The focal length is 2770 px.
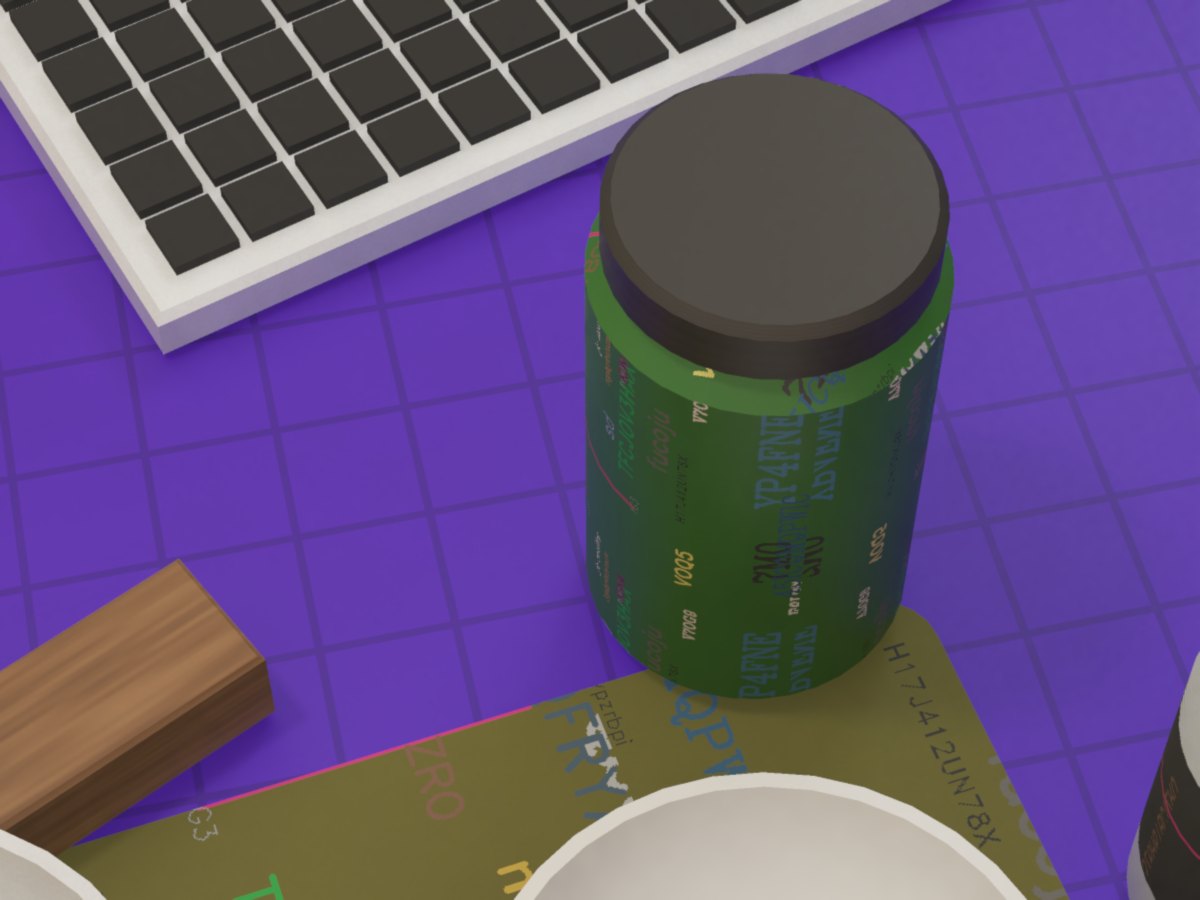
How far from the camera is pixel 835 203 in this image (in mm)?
491

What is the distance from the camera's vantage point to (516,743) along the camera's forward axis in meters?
0.570

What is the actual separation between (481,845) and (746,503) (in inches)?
3.83

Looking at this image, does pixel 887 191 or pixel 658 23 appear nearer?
pixel 887 191

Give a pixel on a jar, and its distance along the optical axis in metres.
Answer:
[760,379], 0.487 metres

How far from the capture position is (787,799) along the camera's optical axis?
1.708ft

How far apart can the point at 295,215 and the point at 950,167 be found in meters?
0.157

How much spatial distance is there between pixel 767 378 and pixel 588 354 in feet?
0.153

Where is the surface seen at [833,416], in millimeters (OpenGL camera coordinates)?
(41, 6, -491)

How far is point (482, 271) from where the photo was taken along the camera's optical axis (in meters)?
0.643

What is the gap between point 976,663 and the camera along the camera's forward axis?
0.582 meters

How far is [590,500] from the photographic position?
555 mm

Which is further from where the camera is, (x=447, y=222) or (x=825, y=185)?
(x=447, y=222)

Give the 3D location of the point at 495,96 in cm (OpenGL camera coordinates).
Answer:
(-2.5, 8.3, -65.2)

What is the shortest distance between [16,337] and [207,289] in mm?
47

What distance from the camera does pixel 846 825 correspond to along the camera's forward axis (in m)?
0.522

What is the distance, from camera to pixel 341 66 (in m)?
0.661

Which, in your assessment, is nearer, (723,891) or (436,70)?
(723,891)
